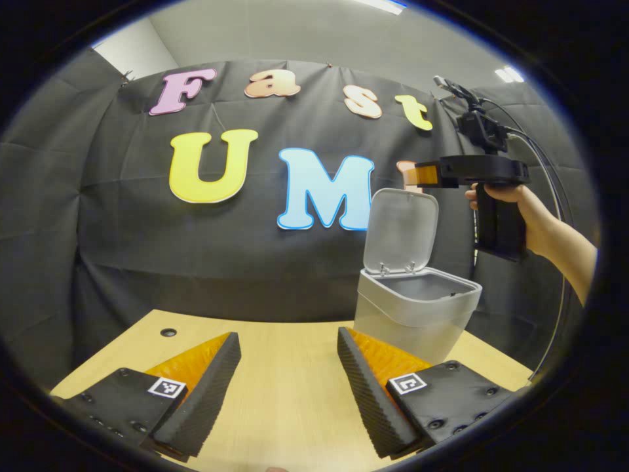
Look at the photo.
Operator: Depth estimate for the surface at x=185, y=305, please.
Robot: I'd estimate 661mm.
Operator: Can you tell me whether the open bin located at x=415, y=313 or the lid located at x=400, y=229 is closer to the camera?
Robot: The open bin is closer to the camera.
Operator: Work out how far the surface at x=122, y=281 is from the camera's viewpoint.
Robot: It's roughly 584mm from the lens.
